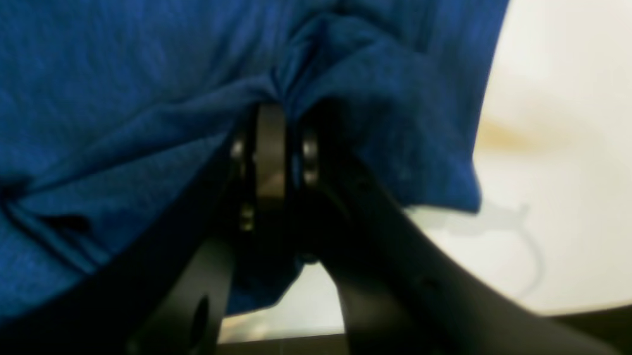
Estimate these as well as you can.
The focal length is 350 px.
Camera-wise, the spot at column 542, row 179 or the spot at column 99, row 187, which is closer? The spot at column 99, row 187
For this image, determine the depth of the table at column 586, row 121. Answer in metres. 0.132 metres
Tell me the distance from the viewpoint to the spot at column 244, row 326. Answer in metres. 0.185 metres
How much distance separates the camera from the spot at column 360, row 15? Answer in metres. 0.103 metres
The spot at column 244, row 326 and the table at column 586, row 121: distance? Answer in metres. 0.175 metres
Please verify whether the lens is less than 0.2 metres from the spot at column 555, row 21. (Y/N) Y
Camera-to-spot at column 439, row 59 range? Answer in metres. 0.108 metres
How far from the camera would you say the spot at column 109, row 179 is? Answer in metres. 0.121 metres
